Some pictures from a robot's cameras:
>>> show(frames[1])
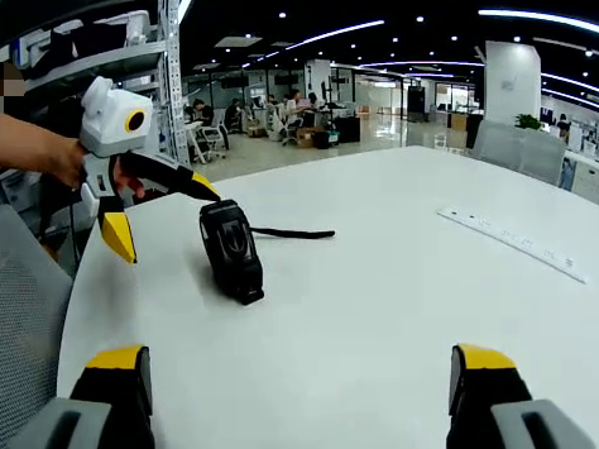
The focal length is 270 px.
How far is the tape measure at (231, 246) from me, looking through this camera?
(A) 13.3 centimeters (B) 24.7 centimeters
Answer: (B) 24.7 centimeters
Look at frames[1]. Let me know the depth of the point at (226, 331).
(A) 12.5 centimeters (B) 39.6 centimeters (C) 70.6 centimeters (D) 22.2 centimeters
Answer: (D) 22.2 centimeters
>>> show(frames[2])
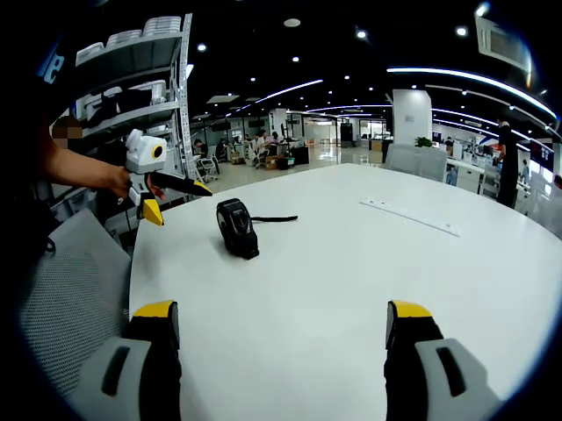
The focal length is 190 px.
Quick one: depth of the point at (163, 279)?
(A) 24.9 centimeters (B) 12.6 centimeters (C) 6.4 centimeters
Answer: (A) 24.9 centimeters
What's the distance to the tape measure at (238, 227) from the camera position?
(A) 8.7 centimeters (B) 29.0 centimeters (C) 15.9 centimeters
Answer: (B) 29.0 centimeters
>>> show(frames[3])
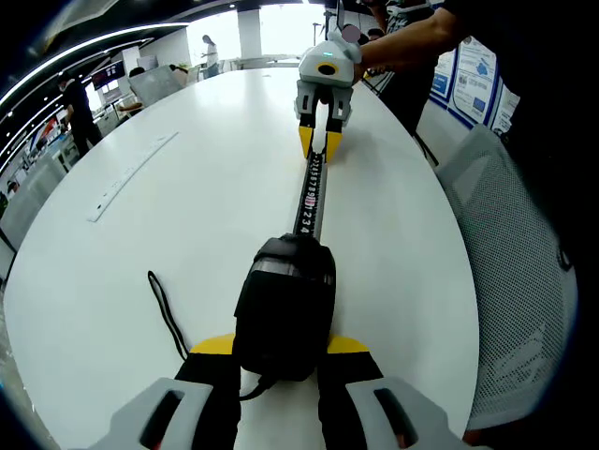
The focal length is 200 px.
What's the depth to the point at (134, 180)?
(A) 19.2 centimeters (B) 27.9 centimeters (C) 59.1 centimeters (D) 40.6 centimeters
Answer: (B) 27.9 centimeters
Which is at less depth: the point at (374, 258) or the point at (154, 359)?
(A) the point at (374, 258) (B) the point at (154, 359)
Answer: (B) the point at (154, 359)
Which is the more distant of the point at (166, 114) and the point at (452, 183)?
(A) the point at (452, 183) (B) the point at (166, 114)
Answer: (B) the point at (166, 114)
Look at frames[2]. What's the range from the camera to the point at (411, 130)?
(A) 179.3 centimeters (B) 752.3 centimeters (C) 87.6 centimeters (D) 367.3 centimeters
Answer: (D) 367.3 centimeters
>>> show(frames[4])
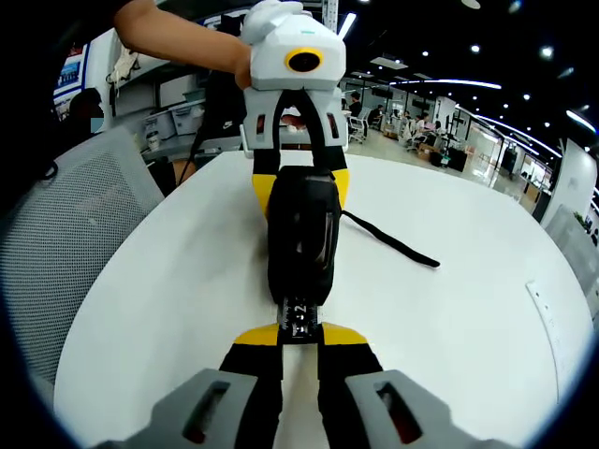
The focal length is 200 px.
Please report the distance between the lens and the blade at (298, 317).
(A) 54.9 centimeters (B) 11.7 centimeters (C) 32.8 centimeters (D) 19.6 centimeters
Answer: (B) 11.7 centimeters
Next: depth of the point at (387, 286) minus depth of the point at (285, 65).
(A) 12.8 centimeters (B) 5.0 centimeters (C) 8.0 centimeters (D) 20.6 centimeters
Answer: (B) 5.0 centimeters
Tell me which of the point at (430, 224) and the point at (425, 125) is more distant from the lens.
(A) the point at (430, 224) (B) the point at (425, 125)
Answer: (B) the point at (425, 125)
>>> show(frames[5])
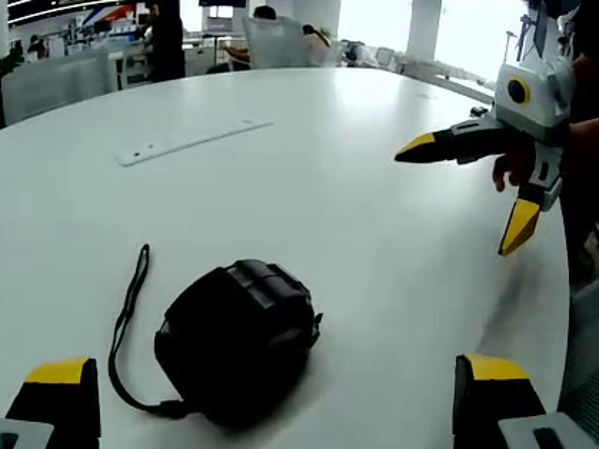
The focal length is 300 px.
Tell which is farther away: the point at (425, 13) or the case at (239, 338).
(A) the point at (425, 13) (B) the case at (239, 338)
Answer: (A) the point at (425, 13)
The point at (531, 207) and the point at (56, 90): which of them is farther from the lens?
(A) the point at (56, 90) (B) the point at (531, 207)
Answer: (A) the point at (56, 90)
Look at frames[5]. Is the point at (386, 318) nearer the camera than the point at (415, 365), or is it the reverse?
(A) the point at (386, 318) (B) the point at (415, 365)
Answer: (B) the point at (415, 365)
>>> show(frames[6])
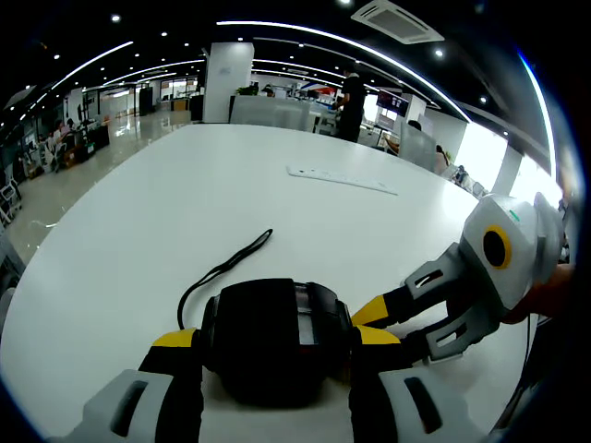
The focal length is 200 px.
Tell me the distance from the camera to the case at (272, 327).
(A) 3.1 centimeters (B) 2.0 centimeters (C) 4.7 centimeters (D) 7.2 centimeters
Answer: (D) 7.2 centimeters
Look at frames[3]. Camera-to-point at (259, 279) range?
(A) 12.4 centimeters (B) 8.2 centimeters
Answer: (B) 8.2 centimeters
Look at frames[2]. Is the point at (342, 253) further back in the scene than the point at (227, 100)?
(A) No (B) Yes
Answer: (A) No
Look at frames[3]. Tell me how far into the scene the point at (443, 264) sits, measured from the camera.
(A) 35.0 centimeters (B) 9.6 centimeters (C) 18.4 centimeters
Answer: (C) 18.4 centimeters
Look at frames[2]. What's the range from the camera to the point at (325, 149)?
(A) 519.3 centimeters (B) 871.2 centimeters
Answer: (A) 519.3 centimeters
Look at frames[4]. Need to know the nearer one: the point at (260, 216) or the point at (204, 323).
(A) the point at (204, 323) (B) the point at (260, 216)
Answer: (A) the point at (204, 323)
